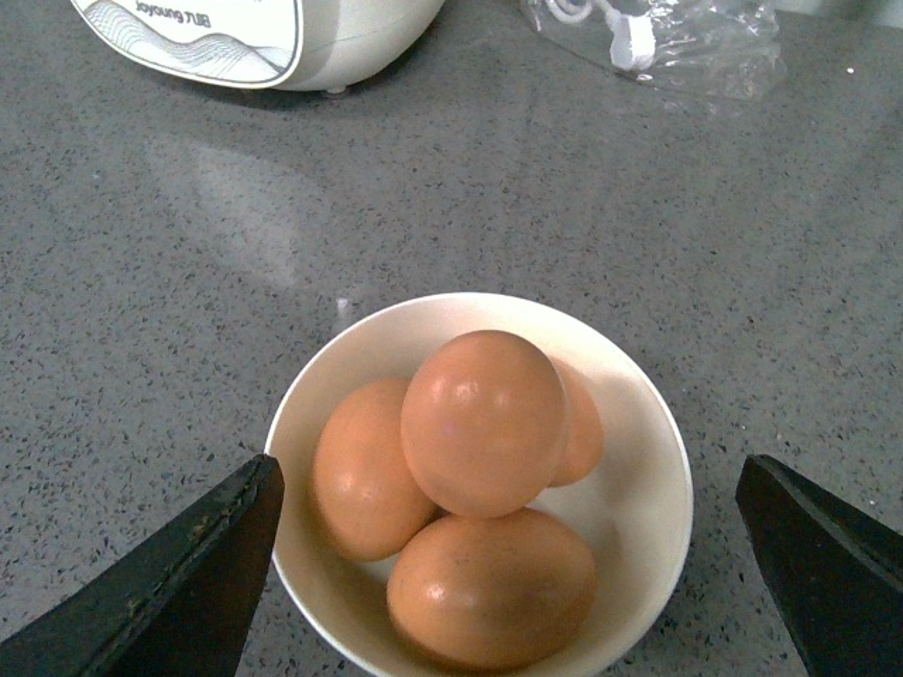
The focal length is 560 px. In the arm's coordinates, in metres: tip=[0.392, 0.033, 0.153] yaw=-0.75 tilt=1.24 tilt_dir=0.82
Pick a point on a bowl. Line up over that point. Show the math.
Bowl: at (631, 508)
Going straight down, the gripper lands at: (480, 573)
Offset right in the picture ≈ 0.048 m
Offset up in the picture ≈ 0.025 m
Picture right, in the arm's axes = (cos(yaw), sin(yaw)) = (cos(-0.75), sin(-0.75)) = (0.732, -0.682)
Picture up, in the arm's axes = (-sin(yaw), cos(yaw)) = (0.682, 0.732)
Move = offset right × picture right + offset up × picture up = 0.048 × (0.732, -0.682) + 0.025 × (0.682, 0.732) = (0.052, -0.014) m
New position = tip + move = (0.392, 0.033) + (0.052, -0.014) = (0.444, 0.019) m
Distance to move = √(0.052² + (-0.014)²) = 0.054 m
Already lined up (within 0.02 m)? 0.054 ≥ 0.02, so no
